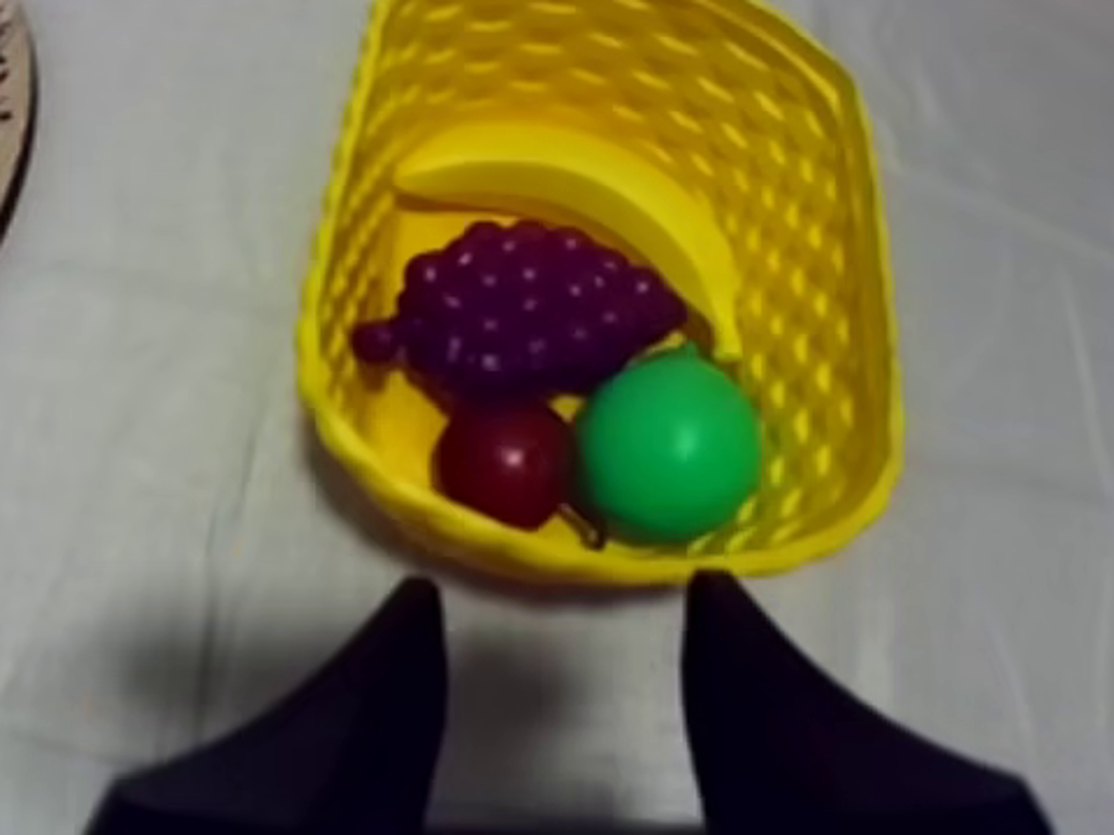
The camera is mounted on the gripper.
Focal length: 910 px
From this vantage point, how far off is the small red fruit at (504, 460)? Measure in millimeters. Tell me briefly.
Answer:
Estimated at 291 mm.
Estimate the round green fruit at (669, 444)'s real width, not how big it looks in the image. Measure in millimeters. Tell me briefly.
Answer:
About 65 mm.
Give me the depth of the round green fruit at (669, 444). Measure in millimeters. Tell me briefly.
Answer:
That's 294 mm.
Estimate the distance that separates the small red fruit at (504, 460) and the banana at (588, 193). Measure in millimeters. Tell me briefly.
Answer:
Roughly 128 mm.
Report the depth value at the banana at (588, 193). Measure in millimeters. Tell me briefly.
Answer:
I'd estimate 361 mm.
